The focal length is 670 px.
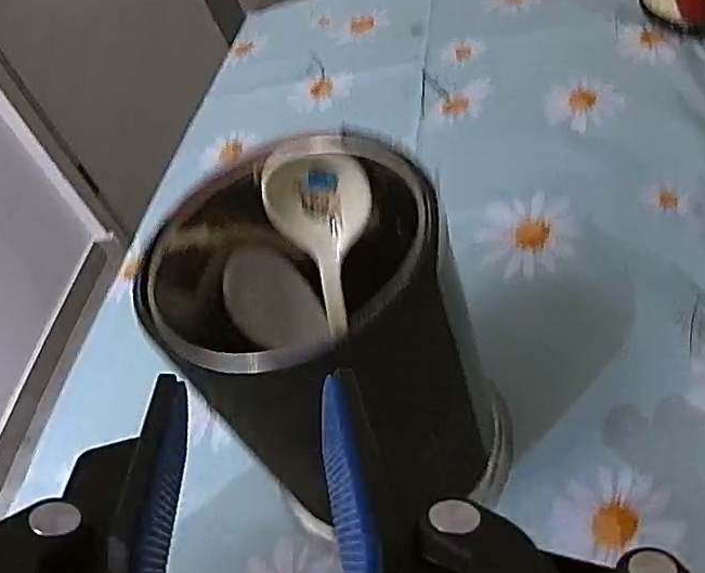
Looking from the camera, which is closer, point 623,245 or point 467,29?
point 623,245

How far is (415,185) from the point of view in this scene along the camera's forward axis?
21.5cm

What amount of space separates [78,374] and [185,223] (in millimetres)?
246

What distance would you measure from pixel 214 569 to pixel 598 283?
0.840 ft

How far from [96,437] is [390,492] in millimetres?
352

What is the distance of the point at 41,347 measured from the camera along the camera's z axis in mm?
1723

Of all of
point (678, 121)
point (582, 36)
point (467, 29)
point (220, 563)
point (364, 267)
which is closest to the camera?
point (364, 267)

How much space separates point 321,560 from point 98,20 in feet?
4.521

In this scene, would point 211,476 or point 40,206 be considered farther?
point 40,206

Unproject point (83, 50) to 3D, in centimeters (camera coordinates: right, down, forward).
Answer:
(-62.6, -55.7, 140.7)

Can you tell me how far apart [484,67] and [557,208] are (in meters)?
0.176

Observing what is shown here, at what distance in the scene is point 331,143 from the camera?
0.243 m

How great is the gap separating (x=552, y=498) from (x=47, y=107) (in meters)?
1.657

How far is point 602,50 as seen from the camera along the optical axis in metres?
0.486

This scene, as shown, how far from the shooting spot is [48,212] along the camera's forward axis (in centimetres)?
174.9

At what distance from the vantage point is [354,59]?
0.588 meters

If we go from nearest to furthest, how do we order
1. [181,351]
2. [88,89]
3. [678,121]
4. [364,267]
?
[181,351], [364,267], [678,121], [88,89]

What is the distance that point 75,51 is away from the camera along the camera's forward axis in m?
1.410

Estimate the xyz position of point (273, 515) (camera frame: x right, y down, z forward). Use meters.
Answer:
(-0.038, 0.119, 0.329)

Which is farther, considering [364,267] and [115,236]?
[115,236]

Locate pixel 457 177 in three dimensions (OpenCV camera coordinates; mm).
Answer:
(73, -73, 448)

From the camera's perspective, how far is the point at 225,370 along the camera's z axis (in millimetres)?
187

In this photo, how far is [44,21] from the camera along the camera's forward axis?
4.424ft
